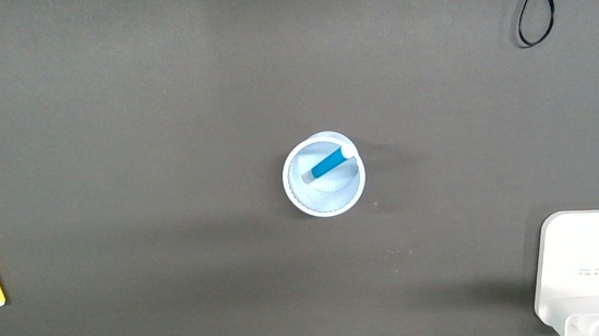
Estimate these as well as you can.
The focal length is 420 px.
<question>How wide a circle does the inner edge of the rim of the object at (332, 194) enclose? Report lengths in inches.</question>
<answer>3.3</answer>
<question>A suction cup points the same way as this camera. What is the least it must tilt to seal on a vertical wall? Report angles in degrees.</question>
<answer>79</answer>
